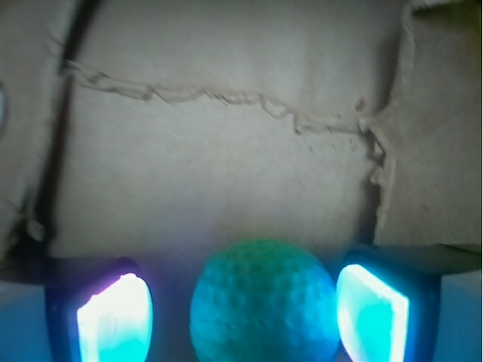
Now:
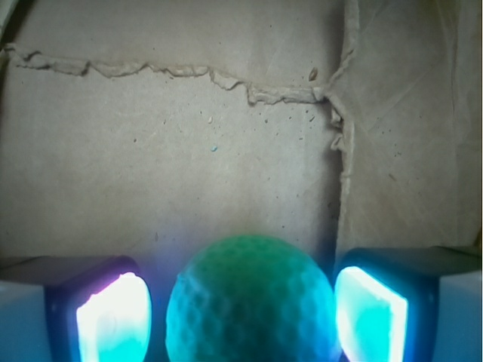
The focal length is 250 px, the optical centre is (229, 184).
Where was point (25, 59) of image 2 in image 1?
[90, 80]
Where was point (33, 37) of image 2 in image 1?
[97, 57]
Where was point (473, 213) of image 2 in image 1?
out of view
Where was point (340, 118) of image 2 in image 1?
[382, 152]
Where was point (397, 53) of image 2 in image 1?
[444, 88]
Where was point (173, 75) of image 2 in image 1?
[228, 101]
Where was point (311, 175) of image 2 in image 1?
[348, 202]
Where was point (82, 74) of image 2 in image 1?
[145, 99]
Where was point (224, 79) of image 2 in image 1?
[274, 107]
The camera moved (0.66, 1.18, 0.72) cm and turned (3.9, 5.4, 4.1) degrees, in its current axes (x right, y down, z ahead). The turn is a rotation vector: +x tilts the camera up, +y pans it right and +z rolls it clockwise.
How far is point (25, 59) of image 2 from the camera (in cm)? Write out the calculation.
In image 1: (90, 80)
Lens distortion: too large to triangulate
Depth ≈ 6.6 cm
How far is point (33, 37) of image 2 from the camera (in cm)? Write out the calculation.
In image 1: (97, 57)
Lens distortion: too large to triangulate
Depth ≈ 6.7 cm
